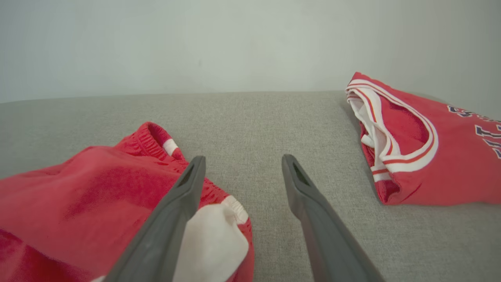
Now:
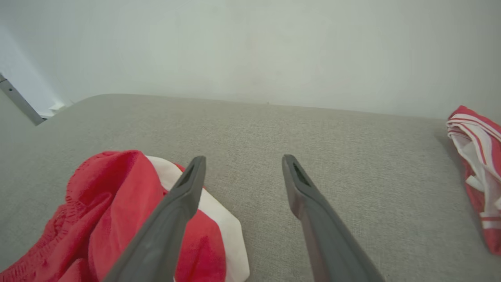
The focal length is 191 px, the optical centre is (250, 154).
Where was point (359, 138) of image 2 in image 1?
[270, 115]
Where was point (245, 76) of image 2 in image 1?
[165, 66]
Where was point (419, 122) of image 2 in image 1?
[327, 94]
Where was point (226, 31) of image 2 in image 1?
[133, 18]
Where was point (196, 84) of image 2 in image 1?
[113, 81]
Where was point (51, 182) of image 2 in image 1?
out of view
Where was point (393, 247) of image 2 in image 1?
[290, 215]
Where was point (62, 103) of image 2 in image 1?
out of view
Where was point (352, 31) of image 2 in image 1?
[262, 11]
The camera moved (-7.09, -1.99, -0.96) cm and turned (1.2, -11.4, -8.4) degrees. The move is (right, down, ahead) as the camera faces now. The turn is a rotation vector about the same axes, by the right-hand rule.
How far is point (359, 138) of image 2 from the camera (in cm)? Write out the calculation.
In image 1: (270, 115)
Lens distortion: small
Corrected for the turn = (270, 115) rotated by (-1.2, 11.4, 8.4) degrees = (315, 124)
Parallax in x = 315 - 359 = -44 px
Pixels from centre = 315 - 250 = 65 px
Depth = (focal length × move right - pixels from centre × move ahead) / parallax = (191 × (-7.09) - 65 × (-0.96)) / (-44) = (-1354.19 - (-62.4)) / (-44) = -1291.79 / (-44) = 29.4 cm
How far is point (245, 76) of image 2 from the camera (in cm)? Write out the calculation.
In image 1: (165, 66)
Lens distortion: small
Corrected for the turn = (165, 66) rotated by (-1.2, 11.4, 8.4) degrees = (220, 68)
Parallax in x = 220 - 245 = -25 px
Pixels from centre = 220 - 250 = -30 px
Depth = (focal length × move right - pixels from centre × move ahead) / parallax = (191 × (-7.09) - (-30) × (-0.96)) / (-25) = (-1354.19 - 28.8) / (-25) = -1382.99 / (-25) = 55.3 cm
